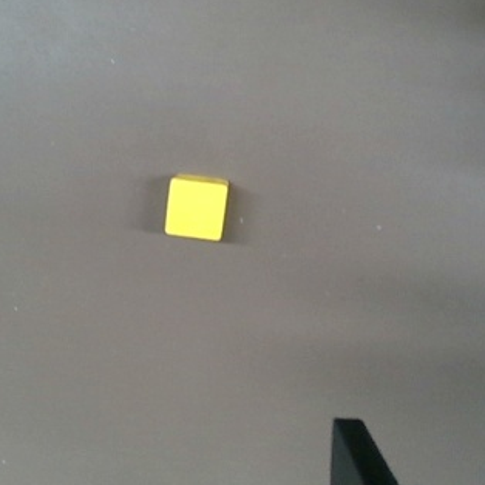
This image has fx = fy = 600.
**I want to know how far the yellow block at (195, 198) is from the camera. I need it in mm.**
Around 528mm.

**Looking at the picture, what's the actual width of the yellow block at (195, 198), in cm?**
Around 5.2cm.

